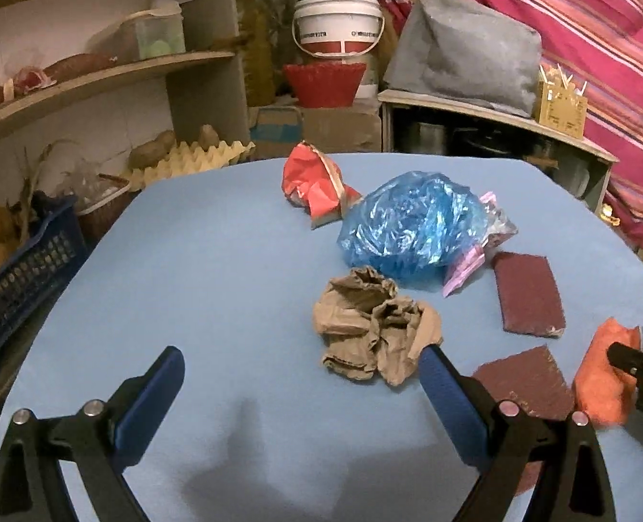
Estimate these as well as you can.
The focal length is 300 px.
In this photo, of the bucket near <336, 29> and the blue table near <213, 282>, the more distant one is the bucket.
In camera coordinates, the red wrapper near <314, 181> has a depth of 29.6 cm.
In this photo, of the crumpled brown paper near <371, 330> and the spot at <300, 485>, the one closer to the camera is the spot at <300, 485>.
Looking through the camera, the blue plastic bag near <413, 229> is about 20.5 cm away.
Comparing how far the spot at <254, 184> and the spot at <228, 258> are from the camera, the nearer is the spot at <228, 258>.
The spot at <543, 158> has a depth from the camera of 72.1 cm.
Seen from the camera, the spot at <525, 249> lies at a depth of 25.5 cm.
